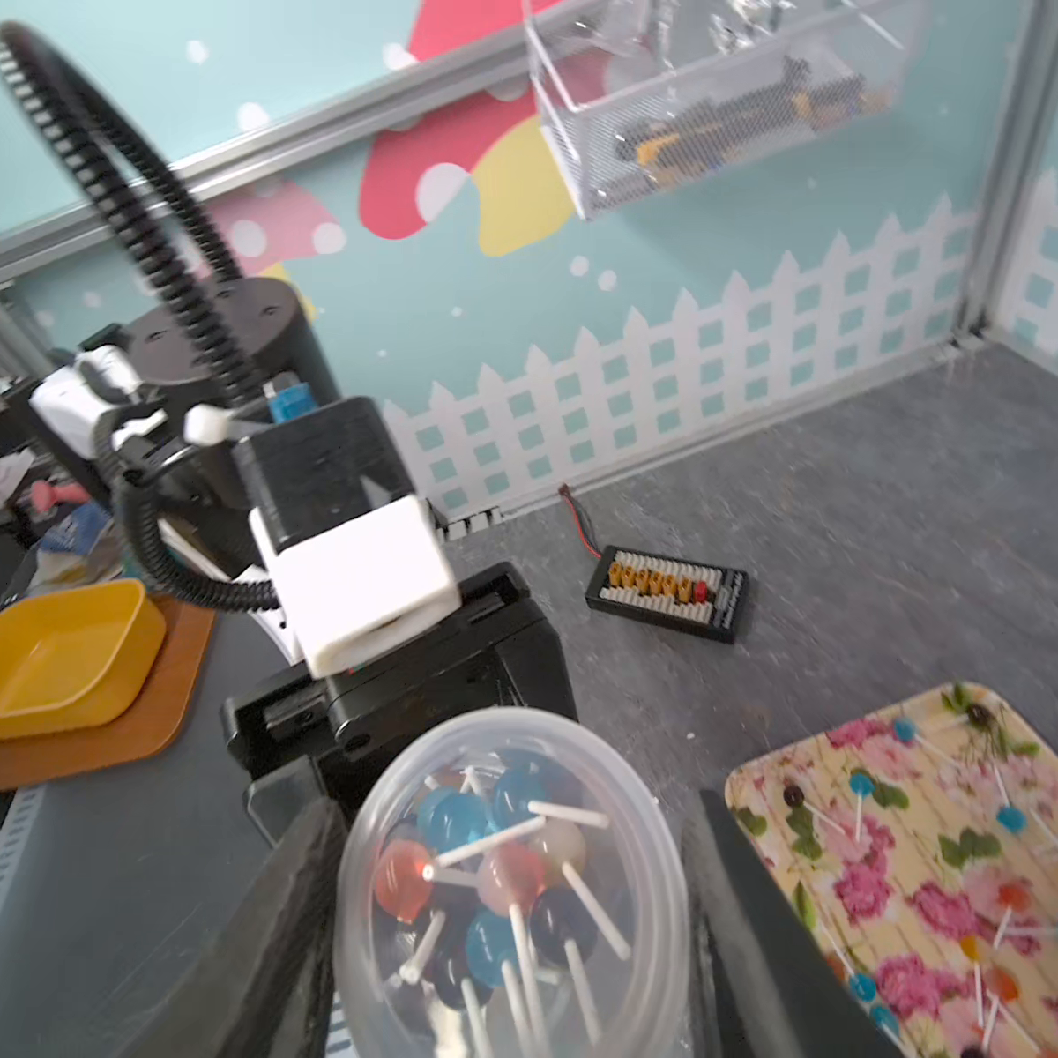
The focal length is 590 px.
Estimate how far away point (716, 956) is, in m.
0.08
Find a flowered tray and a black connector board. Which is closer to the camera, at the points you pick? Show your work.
Flowered tray: at (959, 861), depth ≈ 34.5 cm
Black connector board: at (689, 597), depth ≈ 51.8 cm
Compare the depths: 34.5 < 51.8
Answer: flowered tray
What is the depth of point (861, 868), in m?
0.36
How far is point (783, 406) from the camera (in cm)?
57.9
